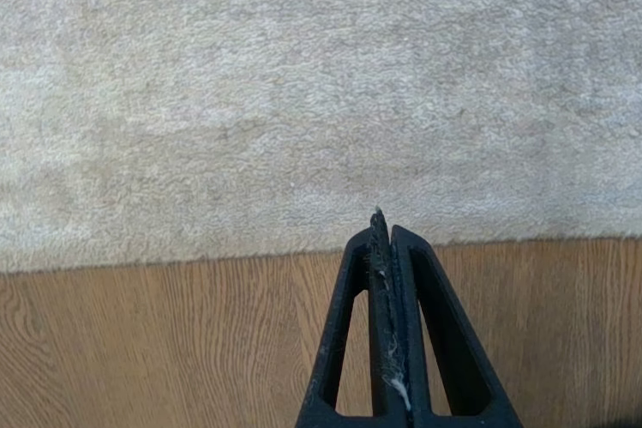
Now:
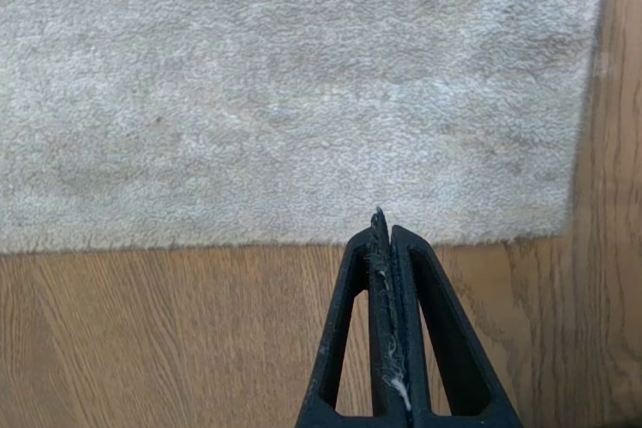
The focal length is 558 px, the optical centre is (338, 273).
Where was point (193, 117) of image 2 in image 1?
[501, 108]
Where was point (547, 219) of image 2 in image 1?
out of view
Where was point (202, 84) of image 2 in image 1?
[517, 74]
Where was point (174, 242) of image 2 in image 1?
[456, 238]
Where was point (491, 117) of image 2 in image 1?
out of view
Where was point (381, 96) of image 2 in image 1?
out of view
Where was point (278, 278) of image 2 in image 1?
[553, 273]
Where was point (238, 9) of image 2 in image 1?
out of view
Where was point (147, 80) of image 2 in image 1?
[458, 70]
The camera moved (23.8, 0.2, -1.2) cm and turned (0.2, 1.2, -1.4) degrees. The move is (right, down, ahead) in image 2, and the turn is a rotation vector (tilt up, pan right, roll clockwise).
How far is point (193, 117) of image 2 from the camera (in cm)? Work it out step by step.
In image 1: (501, 108)
Lens distortion: small
With the camera's turn undone = (501, 108) rotated by (-0.2, -1.2, 1.4) degrees = (492, 115)
Disparity in x = 492 - 193 = 299 px
Pixels from centre = 492 - 338 = 154 px
Depth = (focal length * move right - pixels from centre * move ahead) / disparity = (558 * 23.8 - 154 * (-1.2)) / 299 = (13280.4 - (-184.8)) / 299 = 13465.2 / 299 = 45.0 cm
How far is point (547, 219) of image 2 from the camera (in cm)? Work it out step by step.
In image 1: out of view, so can't triangulate
Depth: about 46.0 cm
